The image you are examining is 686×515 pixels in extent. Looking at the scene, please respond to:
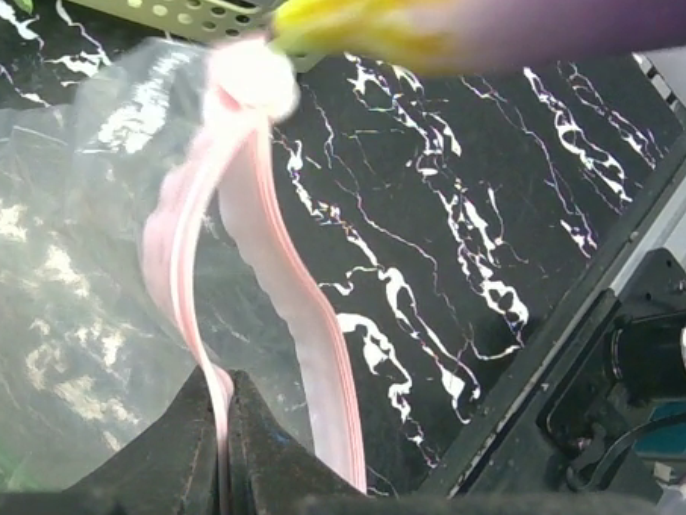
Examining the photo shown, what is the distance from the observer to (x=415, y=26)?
12.8 centimetres

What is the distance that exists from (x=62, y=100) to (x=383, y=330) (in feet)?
0.769

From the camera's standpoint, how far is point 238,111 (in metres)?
0.137

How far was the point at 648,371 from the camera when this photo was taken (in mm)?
471

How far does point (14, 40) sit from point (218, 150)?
0.276 m

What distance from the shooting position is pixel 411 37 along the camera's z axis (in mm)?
130

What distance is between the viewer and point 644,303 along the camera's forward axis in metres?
0.529

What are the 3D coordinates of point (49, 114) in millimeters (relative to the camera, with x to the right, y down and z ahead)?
(-159, -79, 340)

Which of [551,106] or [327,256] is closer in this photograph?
[327,256]

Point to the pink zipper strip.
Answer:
(276, 252)

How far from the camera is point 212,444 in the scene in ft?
0.314

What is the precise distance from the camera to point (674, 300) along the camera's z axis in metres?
0.546

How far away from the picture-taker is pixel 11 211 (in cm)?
31.8

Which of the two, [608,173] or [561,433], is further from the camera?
[608,173]

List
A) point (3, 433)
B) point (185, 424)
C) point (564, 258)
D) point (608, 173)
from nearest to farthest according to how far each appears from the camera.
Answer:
point (185, 424) → point (3, 433) → point (564, 258) → point (608, 173)

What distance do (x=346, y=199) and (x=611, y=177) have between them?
0.250 m

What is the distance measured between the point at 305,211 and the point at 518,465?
8.70 inches

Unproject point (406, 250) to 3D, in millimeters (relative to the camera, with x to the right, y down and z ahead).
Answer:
(40, -4, 443)
